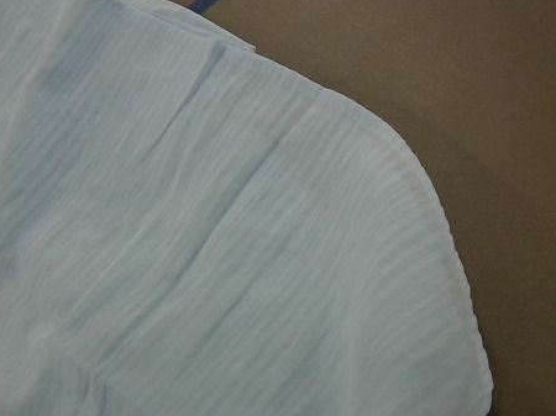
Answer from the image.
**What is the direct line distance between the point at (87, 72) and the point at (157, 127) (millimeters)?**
Roughly 62 mm.

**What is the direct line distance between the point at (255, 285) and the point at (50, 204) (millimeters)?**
Roughly 122 mm.

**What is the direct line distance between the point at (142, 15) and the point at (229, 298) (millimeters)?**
Roughly 169 mm.

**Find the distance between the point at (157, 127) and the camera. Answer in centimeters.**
Roughly 28.8 cm.

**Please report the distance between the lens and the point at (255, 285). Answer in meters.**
Roughly 0.240 m.

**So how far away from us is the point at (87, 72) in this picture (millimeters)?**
Roughly 317 mm.

